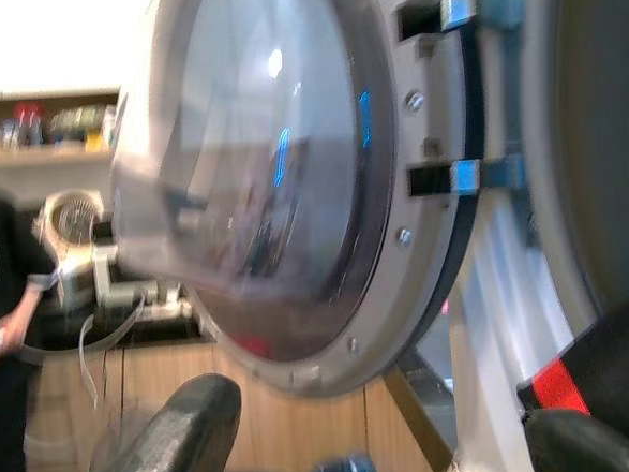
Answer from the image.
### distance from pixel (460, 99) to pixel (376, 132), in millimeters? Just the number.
51

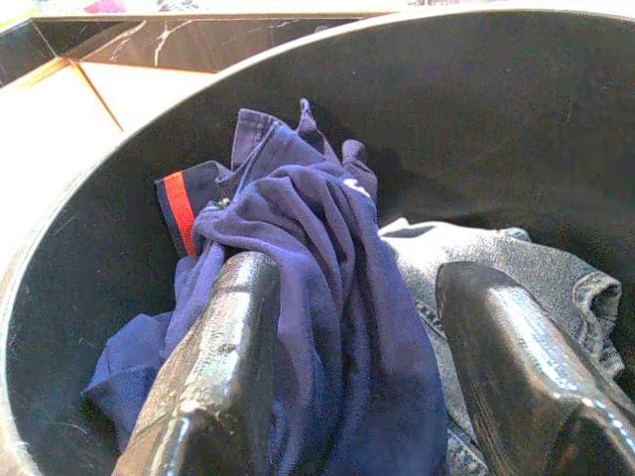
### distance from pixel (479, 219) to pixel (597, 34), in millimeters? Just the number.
131

